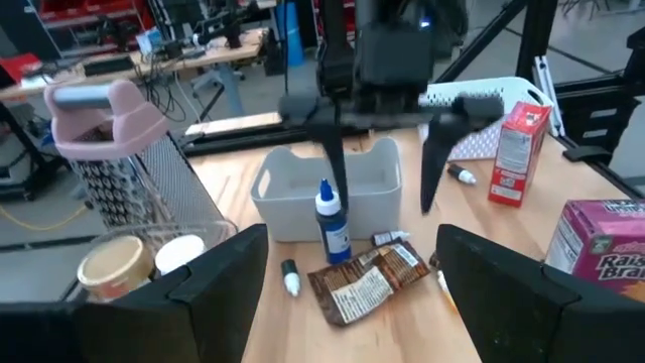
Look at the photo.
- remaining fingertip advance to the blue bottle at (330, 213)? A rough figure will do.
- ~9 inches
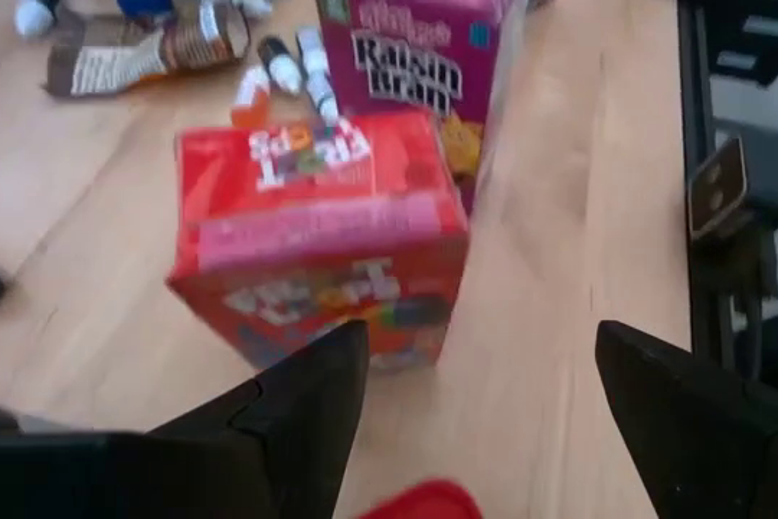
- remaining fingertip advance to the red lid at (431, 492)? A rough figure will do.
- ~2 inches
